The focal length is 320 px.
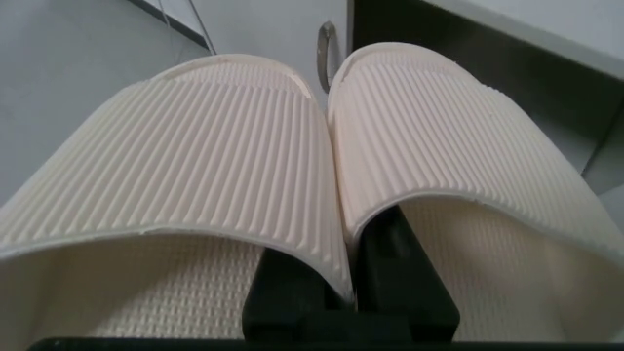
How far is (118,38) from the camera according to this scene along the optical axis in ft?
5.227

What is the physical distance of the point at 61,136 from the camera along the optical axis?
4.515 feet

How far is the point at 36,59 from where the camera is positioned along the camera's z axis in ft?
5.197

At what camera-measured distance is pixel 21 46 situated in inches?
61.87

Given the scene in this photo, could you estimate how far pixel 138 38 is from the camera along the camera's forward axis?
1.566 metres

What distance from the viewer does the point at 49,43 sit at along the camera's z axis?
1596 millimetres

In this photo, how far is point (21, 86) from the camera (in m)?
1.531

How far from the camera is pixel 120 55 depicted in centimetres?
154.6

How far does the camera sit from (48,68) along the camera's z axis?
5.144 feet
